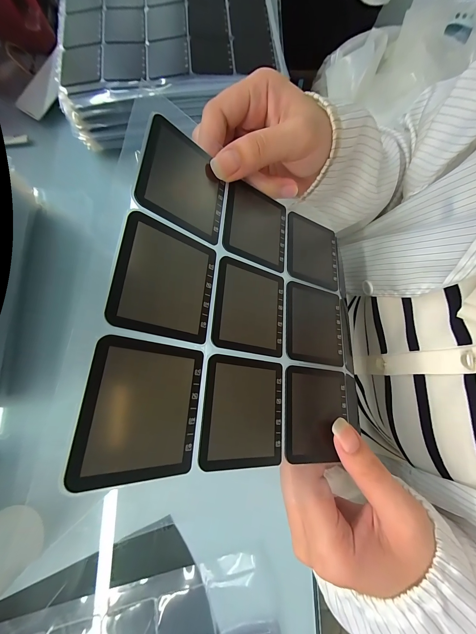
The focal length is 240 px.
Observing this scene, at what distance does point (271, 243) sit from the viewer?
0.568ft

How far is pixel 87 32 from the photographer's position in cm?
30.6

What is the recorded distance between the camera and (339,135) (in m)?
0.164

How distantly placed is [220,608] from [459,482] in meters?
0.253

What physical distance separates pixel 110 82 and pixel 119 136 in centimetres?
5.5

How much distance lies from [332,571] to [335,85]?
101.3 centimetres

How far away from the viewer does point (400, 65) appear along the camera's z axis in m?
0.717

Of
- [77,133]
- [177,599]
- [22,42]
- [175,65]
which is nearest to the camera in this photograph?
[177,599]

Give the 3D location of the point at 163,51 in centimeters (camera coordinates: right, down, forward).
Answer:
(-9.0, -32.2, 29.5)

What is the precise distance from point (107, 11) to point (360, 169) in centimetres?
39.4

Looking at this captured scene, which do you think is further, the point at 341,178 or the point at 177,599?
the point at 177,599

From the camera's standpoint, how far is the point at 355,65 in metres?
0.706

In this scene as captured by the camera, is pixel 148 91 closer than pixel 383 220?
No

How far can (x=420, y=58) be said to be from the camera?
700 mm

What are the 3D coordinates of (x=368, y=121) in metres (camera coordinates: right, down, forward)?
(0.094, -0.141, 0.176)

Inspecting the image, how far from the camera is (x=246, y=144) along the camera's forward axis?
0.483ft

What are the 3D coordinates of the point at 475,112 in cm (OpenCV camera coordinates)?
(18.0, -15.5, 18.5)

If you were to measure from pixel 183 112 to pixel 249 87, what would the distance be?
21.4cm

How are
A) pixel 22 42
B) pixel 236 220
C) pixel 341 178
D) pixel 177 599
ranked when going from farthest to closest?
pixel 22 42 → pixel 177 599 → pixel 341 178 → pixel 236 220

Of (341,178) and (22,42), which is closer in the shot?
(341,178)

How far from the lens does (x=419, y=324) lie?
0.727 feet

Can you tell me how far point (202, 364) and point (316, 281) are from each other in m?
0.110

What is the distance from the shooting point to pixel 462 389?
0.190m
